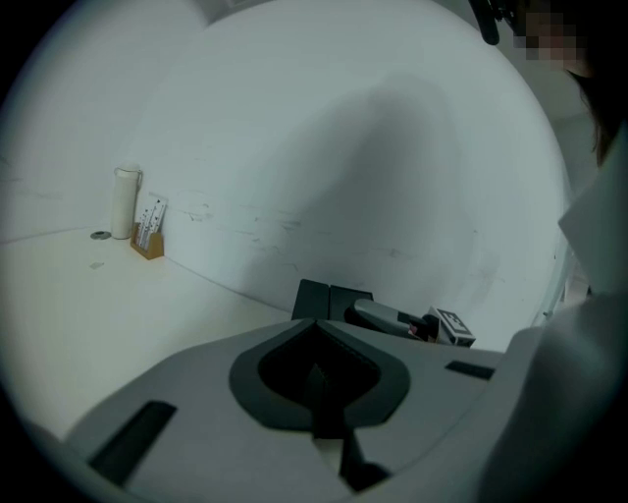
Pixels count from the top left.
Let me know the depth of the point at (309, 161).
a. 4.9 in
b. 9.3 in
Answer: b
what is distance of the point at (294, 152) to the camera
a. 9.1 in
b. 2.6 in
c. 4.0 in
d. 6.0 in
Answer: a
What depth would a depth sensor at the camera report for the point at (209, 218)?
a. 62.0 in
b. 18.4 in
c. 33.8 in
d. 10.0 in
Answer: d
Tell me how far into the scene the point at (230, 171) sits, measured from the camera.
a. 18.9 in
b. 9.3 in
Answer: b
